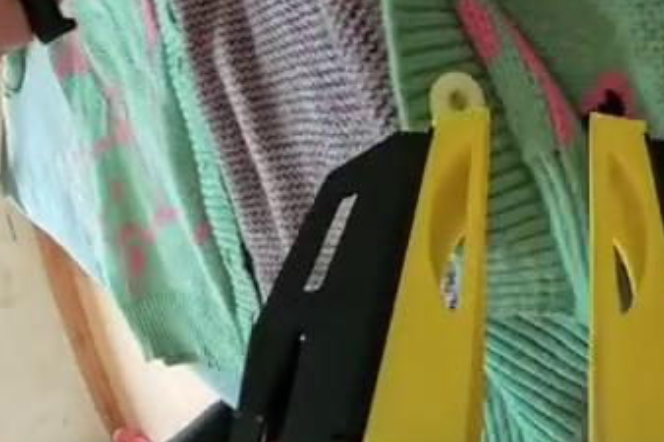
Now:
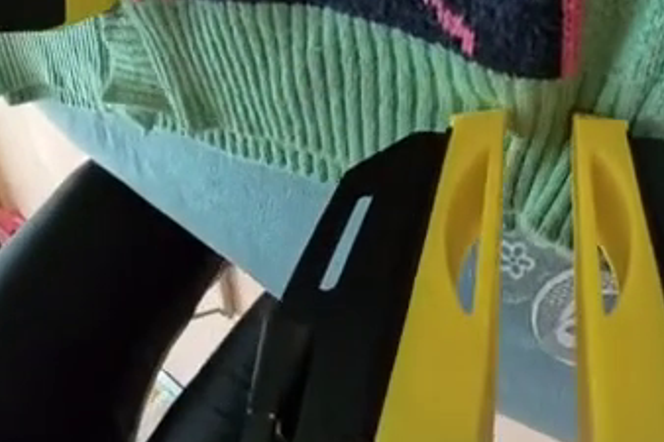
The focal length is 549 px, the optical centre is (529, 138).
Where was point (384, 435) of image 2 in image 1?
on the gripper
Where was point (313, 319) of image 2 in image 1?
on the gripper
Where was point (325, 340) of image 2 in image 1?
on the gripper
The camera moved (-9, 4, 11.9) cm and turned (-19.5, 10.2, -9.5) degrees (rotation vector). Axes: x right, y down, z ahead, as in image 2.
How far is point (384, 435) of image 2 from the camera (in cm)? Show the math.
Same point in image 1: it moves with the camera, so can't triangulate
Depth ~ 6.1 cm
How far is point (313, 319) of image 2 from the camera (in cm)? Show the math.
Same point in image 1: it moves with the camera, so can't triangulate
Depth ~ 7.4 cm
